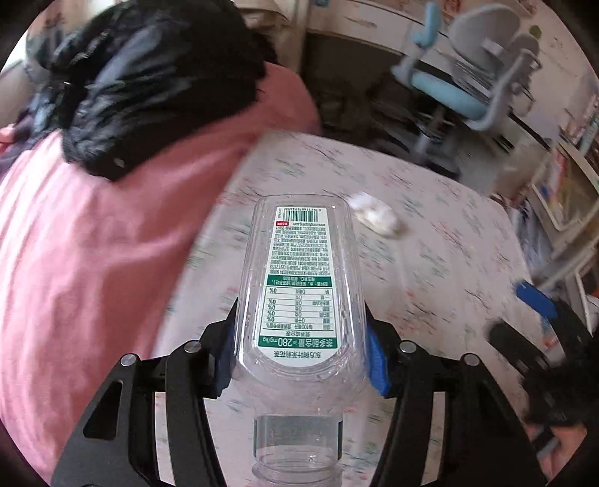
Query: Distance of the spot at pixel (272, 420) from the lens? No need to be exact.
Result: 0.07 m
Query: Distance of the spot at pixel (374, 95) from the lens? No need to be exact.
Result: 1.12 m
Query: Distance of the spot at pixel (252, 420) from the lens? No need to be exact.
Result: 0.13 m
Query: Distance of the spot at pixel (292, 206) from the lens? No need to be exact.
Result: 0.11 m
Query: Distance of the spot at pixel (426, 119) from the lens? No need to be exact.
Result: 1.11 m
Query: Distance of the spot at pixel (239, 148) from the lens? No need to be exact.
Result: 0.28 m
